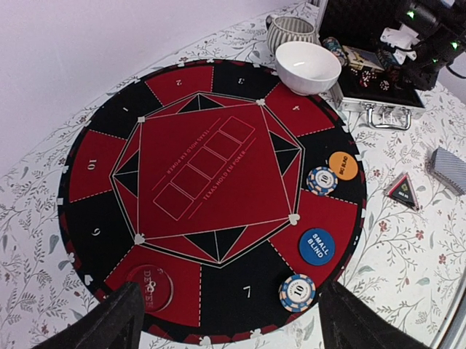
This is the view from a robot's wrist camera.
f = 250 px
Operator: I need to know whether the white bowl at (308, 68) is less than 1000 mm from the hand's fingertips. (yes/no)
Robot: Yes
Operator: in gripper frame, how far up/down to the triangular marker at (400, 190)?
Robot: Down: 8.2 cm
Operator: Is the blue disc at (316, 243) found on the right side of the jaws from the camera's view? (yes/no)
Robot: Yes
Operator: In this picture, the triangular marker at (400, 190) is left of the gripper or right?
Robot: Right
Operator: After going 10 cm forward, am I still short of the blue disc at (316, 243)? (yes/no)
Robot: Yes
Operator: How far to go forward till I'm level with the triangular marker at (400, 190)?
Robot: About 22.2 cm
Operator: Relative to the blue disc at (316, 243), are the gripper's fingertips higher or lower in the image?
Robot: Lower
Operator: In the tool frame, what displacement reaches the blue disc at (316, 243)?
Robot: Right: 10.8 cm, down: 12.2 cm, forward: 16.4 cm
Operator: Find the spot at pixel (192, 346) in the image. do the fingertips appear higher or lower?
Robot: Higher
